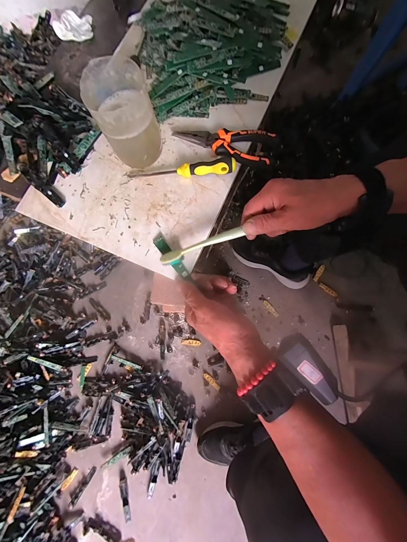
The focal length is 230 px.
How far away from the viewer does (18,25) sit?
853 millimetres

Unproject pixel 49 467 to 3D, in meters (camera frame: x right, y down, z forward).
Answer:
(-0.410, 0.525, 0.612)

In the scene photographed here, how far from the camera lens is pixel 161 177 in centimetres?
35.0

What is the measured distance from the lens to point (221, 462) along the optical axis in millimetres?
592

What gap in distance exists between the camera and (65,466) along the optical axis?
63.0cm

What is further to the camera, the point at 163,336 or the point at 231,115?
the point at 163,336

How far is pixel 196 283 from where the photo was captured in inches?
12.03

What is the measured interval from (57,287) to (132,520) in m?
0.680

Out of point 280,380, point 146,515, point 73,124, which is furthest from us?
point 146,515

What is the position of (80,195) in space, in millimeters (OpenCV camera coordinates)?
(-188, -115, 351)

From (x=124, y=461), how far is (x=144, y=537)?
18.0cm

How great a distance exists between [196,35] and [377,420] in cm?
62.3

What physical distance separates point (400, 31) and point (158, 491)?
1176 millimetres

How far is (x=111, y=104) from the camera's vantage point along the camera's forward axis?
30.6 centimetres

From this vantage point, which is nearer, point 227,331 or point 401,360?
point 227,331

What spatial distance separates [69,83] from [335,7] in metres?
0.875

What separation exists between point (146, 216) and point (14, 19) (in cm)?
114.6

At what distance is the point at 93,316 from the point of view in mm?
742

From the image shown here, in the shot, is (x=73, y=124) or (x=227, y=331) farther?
(x=73, y=124)

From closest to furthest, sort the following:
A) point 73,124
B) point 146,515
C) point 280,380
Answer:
point 280,380, point 73,124, point 146,515

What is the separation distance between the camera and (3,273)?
2.482 feet

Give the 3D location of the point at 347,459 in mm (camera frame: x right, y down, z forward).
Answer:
(133, 175, 212)

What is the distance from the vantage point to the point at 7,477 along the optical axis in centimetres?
57.1
